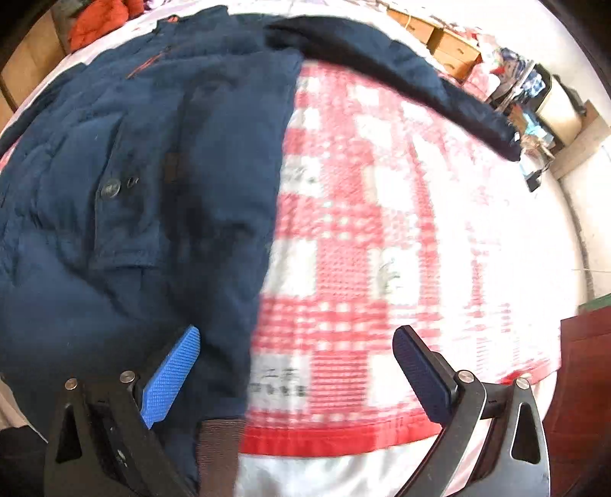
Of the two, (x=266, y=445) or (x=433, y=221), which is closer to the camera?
(x=266, y=445)

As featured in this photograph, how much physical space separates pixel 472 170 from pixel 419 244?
0.18m

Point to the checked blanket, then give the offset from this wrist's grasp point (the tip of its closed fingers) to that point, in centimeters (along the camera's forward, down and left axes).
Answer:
[382, 229], offset (6.7, -6.0, -7.2)

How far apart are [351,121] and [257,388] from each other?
0.894ft

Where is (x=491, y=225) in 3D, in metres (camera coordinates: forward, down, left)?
(0.231, -0.041, -0.252)

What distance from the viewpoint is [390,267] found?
186 mm

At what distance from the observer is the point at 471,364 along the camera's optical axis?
17.1 centimetres

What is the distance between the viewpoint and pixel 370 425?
14.8 cm

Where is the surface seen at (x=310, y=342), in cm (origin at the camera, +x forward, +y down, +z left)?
(16.3, 6.2, -0.9)

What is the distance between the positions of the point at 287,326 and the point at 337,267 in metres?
0.06

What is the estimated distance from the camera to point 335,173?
0.20 meters

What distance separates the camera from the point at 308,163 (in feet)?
0.67

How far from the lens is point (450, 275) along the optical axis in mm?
195

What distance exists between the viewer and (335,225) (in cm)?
19.0

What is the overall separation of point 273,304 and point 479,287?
0.693 feet

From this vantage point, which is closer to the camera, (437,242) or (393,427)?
(393,427)

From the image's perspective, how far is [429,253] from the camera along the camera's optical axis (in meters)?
0.20

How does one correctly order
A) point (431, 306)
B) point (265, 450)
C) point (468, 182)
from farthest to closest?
point (468, 182) → point (431, 306) → point (265, 450)
